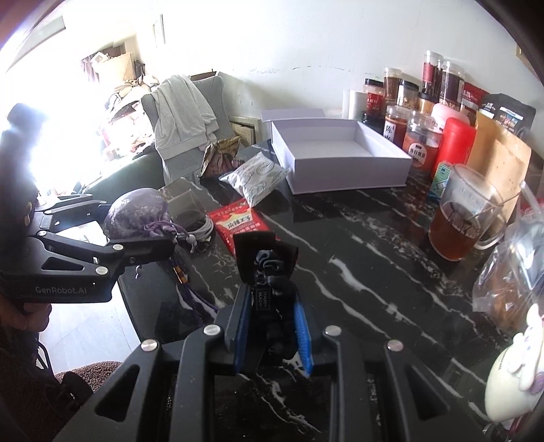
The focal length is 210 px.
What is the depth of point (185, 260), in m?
0.239
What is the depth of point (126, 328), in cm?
17.6
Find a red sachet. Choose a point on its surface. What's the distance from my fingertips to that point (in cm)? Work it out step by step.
Where the fingertips would meet: at (272, 291), depth ~ 12.9 cm
Red sachet: at (233, 218), depth ~ 27.8 cm
Ahead = object depth - fingertip depth = 27.8 - 12.9 = 14.9 cm
Right of the fingertips ~ -5.2 cm
Down from the fingertips ~ -5.8 cm
Total distance = sqrt(ahead**2 + right**2 + down**2) = sqrt(14.9**2 + (-5.2)**2 + (-5.8)**2) = 16.8 cm
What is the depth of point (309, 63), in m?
0.590
